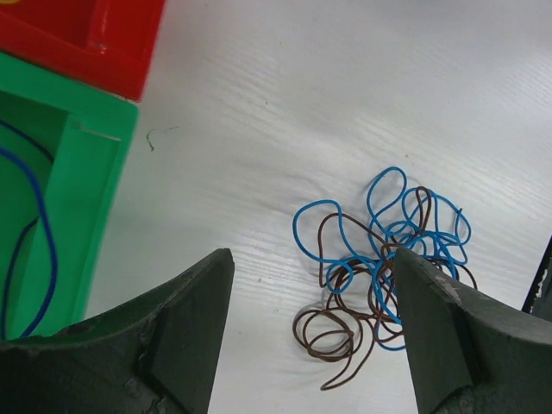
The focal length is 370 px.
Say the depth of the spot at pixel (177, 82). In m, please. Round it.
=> 0.19 metres
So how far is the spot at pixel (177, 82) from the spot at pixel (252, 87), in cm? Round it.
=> 4 centimetres
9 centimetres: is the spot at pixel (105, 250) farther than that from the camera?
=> yes
